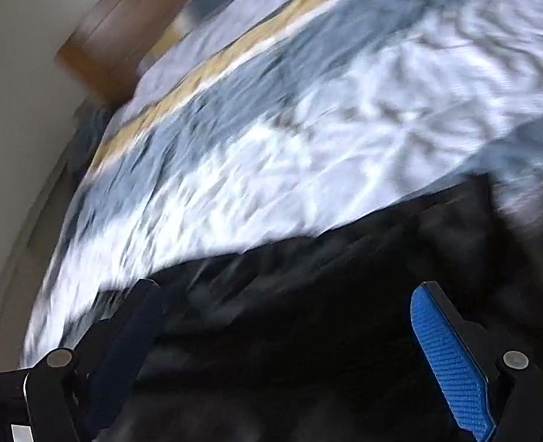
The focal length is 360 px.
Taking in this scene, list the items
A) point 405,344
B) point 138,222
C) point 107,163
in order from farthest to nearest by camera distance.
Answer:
point 107,163
point 138,222
point 405,344

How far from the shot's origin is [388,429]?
0.204 m

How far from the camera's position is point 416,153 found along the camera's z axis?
0.345 meters

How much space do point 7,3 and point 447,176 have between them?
1941 mm

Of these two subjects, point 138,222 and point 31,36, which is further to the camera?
point 31,36

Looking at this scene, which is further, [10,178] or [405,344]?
[10,178]

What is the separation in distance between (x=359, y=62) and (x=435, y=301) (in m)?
0.504

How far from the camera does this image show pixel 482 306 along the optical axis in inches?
8.61

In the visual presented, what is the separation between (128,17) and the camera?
1.273m

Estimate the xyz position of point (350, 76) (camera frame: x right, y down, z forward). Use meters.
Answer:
(0.120, -0.219, 0.512)

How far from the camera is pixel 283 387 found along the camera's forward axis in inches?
10.27

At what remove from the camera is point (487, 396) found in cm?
6.2

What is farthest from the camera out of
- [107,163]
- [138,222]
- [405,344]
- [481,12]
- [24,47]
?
[24,47]

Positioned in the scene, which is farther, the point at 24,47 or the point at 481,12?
the point at 24,47

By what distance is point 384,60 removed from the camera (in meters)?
0.478

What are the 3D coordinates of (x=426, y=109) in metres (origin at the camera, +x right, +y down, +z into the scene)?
(0.175, -0.124, 0.369)

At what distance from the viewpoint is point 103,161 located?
1.198 m

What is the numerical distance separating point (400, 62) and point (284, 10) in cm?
62.5

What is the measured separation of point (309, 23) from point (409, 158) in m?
0.564

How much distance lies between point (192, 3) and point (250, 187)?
1069 millimetres

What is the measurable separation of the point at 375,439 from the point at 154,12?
1.557m

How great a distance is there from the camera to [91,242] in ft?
2.734

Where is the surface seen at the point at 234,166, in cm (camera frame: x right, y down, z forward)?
(-6.2, -8.9, 59.0)
